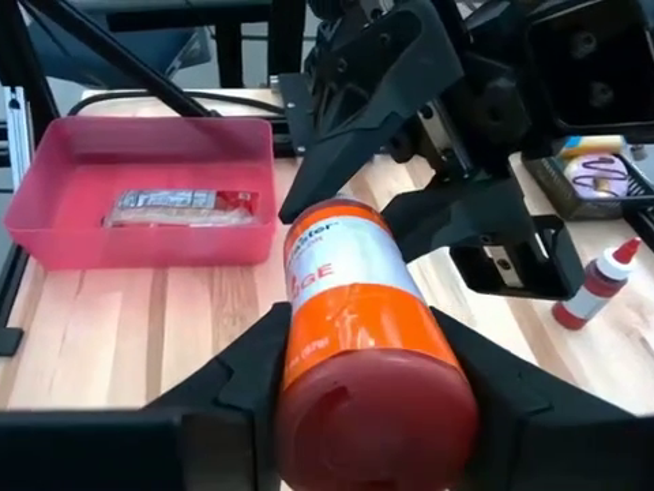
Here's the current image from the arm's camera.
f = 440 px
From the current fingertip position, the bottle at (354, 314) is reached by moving 0.4 centimetres left, 1.8 centimetres up and 2.7 centimetres back.
